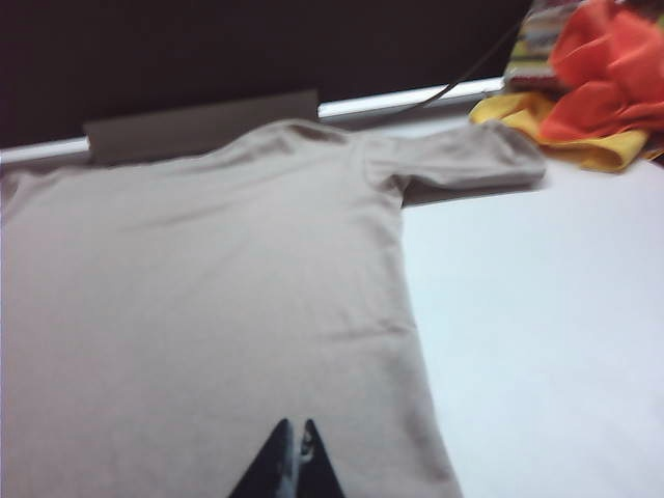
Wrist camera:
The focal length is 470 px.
Question: fingers to the T-shirt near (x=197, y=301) how far
Reply in plain English.
Answer: From the end effector fingertips to the T-shirt it is 0.332 m.

